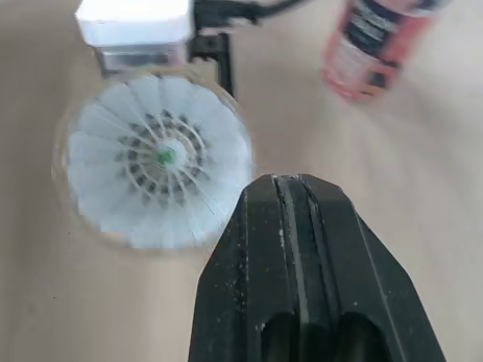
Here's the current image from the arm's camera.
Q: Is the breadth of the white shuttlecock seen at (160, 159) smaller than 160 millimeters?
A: Yes
